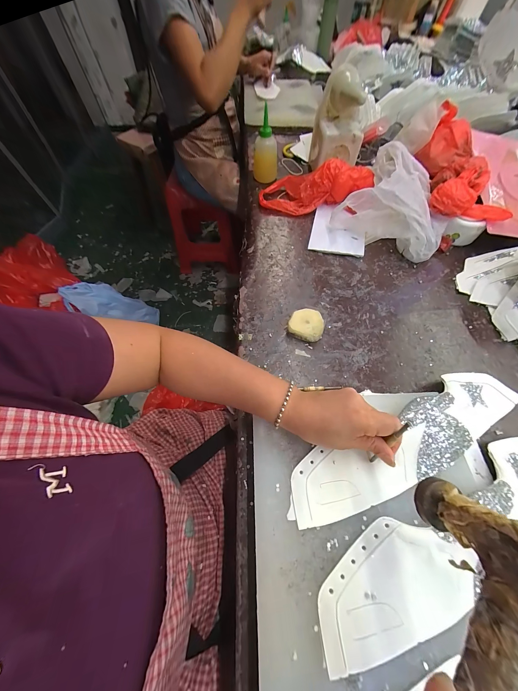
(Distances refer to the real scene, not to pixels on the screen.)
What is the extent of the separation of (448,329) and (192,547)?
1.797 feet

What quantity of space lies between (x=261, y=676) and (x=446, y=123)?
0.98 metres

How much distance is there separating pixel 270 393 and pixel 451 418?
0.23m

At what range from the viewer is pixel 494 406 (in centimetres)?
36.6

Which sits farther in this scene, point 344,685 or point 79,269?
point 79,269

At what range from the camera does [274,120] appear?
2.854 ft

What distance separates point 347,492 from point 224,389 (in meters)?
0.19

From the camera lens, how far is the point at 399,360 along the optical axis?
410 mm

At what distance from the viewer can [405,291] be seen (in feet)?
1.59

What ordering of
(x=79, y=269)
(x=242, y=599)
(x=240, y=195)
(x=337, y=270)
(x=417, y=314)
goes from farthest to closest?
(x=79, y=269) > (x=240, y=195) > (x=337, y=270) > (x=417, y=314) > (x=242, y=599)

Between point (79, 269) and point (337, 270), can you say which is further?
point (79, 269)

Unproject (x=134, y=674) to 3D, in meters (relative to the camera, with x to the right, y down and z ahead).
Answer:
(-0.090, 0.238, 0.176)

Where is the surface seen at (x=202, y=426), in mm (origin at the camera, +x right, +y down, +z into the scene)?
(-118, 169, 497)

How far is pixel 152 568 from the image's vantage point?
21.1 cm

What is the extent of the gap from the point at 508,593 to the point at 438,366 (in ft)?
1.15

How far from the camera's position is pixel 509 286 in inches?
17.27

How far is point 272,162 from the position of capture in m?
0.67

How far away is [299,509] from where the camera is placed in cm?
27.3

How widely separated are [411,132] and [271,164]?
13.90 inches

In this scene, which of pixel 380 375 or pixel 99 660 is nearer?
pixel 99 660

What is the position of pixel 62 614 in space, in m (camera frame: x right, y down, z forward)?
(-0.125, 0.171, 0.155)

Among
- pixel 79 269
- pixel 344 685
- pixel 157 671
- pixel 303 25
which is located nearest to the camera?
pixel 157 671

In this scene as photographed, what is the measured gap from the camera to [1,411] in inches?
6.36
